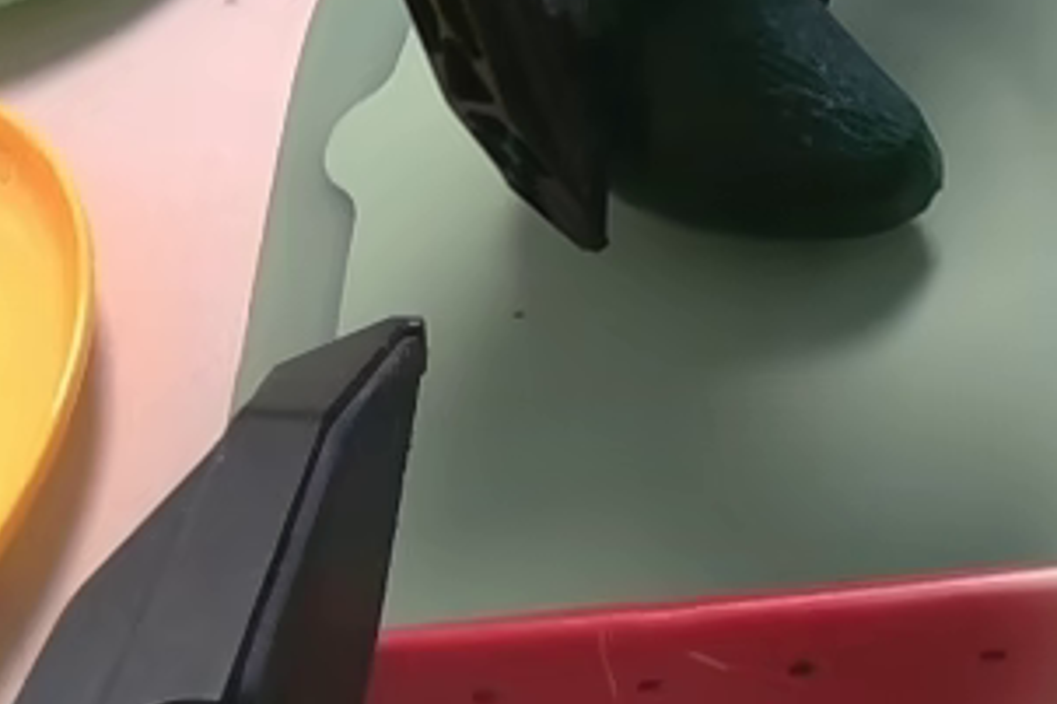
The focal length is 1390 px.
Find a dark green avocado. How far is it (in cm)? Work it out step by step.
Location: (754, 120)
Endpoints: (606, 120), (847, 34)
Apparent size = sqrt((847 - 606)^2 + (120 - 34)^2) = 256 px
Real size: about 4.5 cm
Depth = focal length * real size / apparent size = 1390 * 4.5 / 256 = 24.4 cm
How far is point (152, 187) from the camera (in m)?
0.31
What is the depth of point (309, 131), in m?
0.31
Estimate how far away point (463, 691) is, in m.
0.16
